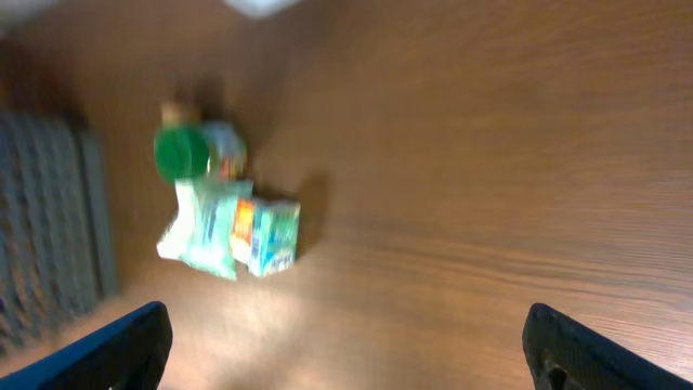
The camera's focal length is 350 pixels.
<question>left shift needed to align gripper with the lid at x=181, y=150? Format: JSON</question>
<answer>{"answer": true}</answer>
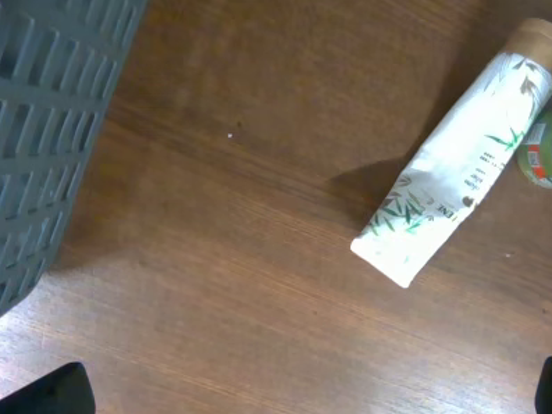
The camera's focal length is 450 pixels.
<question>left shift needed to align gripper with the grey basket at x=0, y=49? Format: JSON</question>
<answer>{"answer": true}</answer>
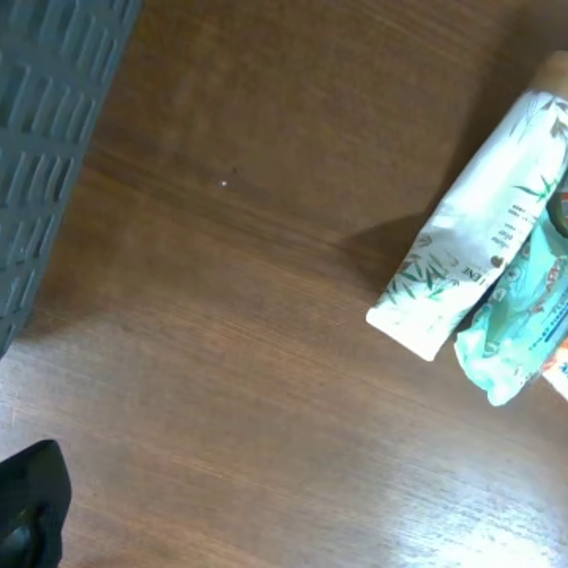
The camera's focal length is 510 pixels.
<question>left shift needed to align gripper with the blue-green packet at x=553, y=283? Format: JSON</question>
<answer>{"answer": false}</answer>
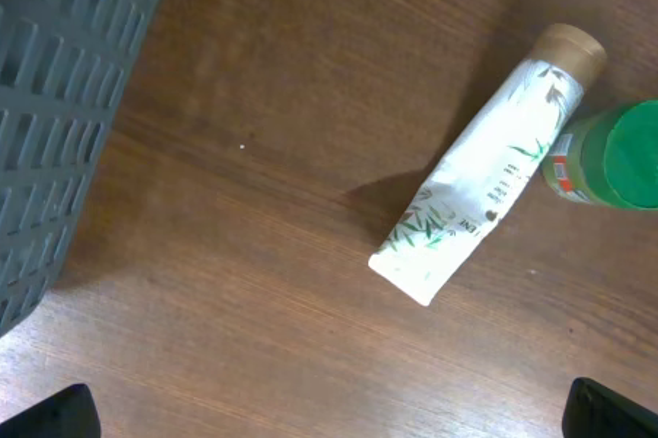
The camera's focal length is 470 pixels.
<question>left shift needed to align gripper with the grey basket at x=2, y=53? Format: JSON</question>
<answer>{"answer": true}</answer>
